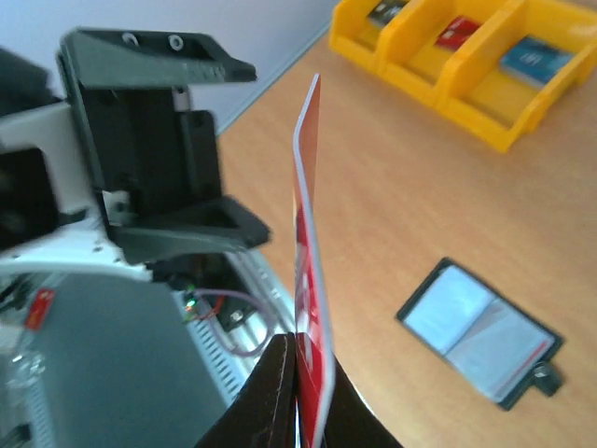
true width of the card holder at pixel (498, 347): 0.10 metres
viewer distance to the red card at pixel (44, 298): 0.79 metres
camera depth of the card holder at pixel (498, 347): 0.42 metres
